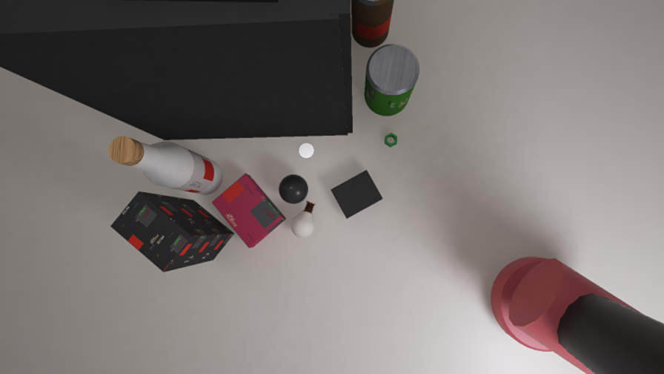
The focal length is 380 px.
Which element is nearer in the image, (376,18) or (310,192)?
(376,18)

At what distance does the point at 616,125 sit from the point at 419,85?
318mm

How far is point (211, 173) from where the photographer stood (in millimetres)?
587

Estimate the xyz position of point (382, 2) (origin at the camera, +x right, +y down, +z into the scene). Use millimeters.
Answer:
(69, -249, 516)

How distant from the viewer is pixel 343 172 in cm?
62.6

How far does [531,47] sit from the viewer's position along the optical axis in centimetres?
62.9

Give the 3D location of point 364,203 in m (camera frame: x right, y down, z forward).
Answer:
(0.052, 0.026, 0.596)

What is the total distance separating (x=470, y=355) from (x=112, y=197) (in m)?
0.64

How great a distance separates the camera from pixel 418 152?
62.2 centimetres

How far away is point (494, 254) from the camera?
0.60 m

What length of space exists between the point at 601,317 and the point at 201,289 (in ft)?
1.77

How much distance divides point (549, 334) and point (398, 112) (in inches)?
14.67

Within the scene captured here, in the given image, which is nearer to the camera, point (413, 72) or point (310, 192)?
point (413, 72)

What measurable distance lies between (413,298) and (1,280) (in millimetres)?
687

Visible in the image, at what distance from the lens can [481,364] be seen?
58.4 cm

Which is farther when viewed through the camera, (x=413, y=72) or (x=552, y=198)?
(x=552, y=198)

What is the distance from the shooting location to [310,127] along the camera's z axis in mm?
578

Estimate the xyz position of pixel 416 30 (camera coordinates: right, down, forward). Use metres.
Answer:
(0.142, -0.263, 0.643)

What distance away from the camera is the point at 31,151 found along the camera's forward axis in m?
0.66

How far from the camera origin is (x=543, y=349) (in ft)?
1.80

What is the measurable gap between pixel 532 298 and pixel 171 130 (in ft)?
1.84
